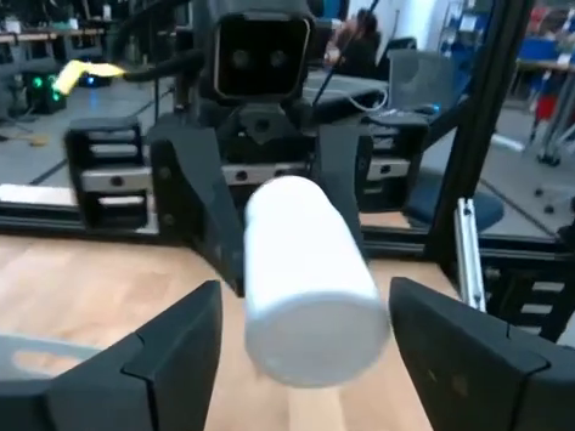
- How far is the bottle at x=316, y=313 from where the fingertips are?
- 0.007m.
